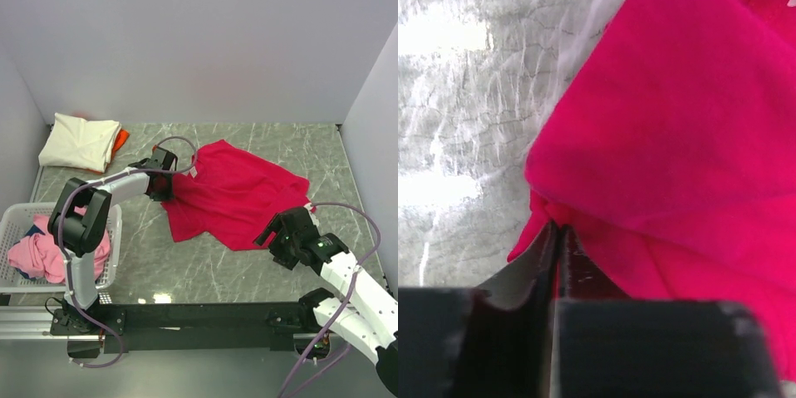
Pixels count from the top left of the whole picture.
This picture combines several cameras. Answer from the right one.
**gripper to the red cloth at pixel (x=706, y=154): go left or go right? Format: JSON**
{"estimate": "right"}

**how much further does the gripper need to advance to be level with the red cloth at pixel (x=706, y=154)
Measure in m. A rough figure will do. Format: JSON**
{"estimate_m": 0.02}

